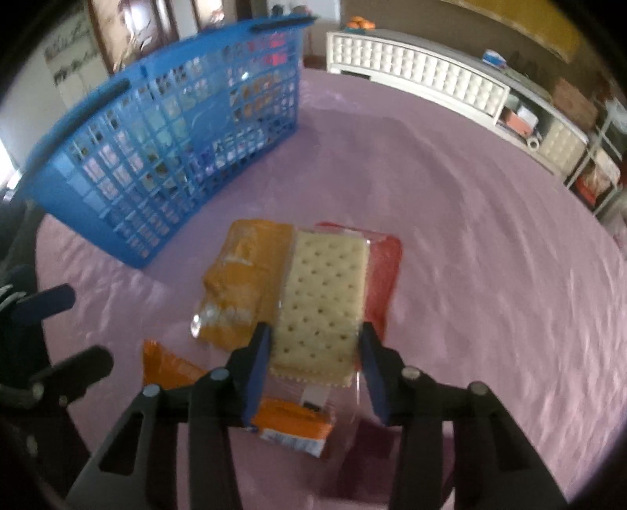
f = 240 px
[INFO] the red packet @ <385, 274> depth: 6 inches
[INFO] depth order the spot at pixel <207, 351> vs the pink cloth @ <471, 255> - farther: the pink cloth @ <471, 255>
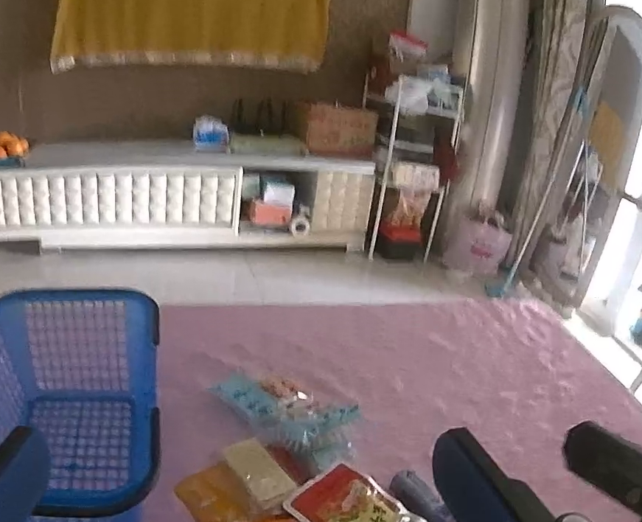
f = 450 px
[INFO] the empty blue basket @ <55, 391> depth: 17 inches
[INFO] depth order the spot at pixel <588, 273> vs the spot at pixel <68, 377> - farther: the spot at pixel <588, 273>
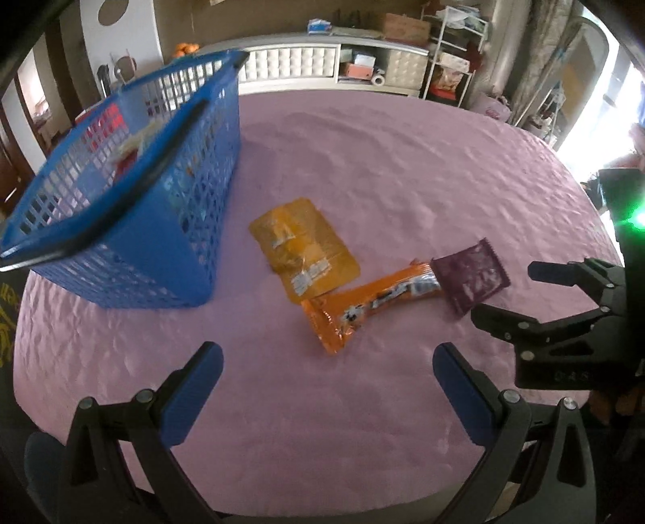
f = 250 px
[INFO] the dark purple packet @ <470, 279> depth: 7 inches
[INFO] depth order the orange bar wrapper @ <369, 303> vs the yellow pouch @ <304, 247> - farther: the yellow pouch
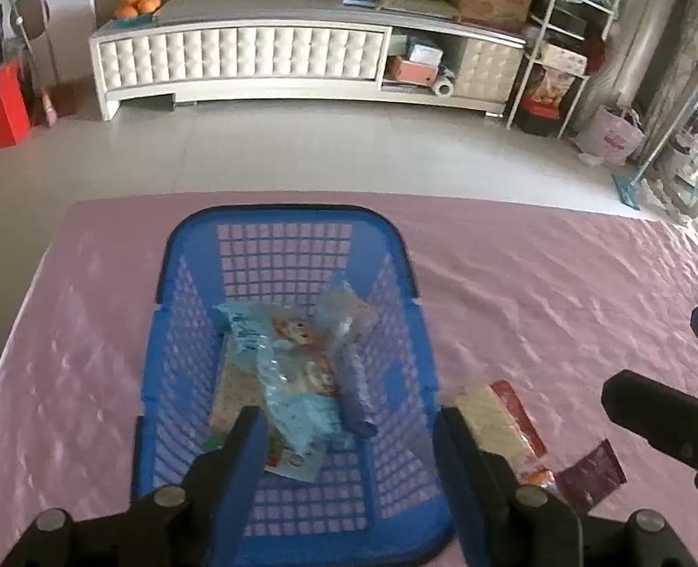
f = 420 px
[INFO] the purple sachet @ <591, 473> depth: 13 inches
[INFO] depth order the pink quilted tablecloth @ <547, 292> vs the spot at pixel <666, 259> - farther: the spot at pixel <666, 259>
